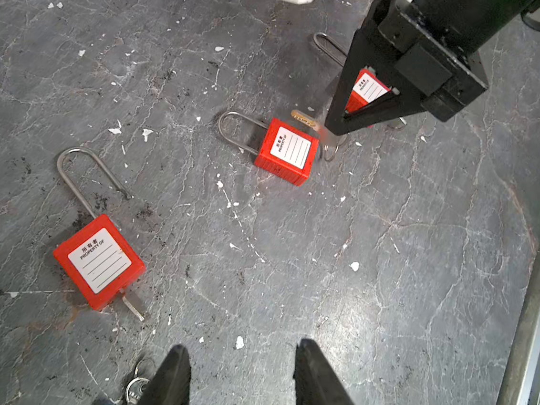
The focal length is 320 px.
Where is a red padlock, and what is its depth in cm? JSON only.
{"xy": [287, 152], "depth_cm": 26.9}
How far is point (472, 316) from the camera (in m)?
0.280
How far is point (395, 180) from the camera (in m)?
0.309
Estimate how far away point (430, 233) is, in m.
0.298
